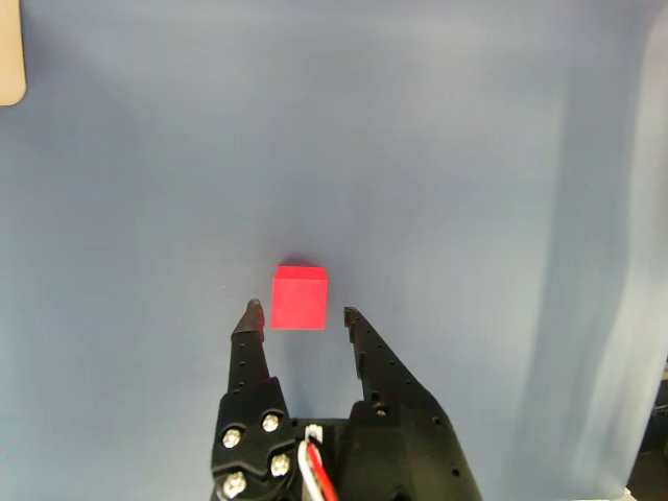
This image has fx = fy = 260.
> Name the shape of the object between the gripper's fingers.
A cube
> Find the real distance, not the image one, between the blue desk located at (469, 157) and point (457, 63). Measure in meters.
0.056 m
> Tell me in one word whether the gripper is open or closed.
Open
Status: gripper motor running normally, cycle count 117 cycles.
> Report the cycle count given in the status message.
The cycle count is 117 cycles.
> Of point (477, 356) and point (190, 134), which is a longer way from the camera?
point (477, 356)
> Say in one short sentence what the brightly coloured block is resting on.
The red block is resting on a blue-grey surface.
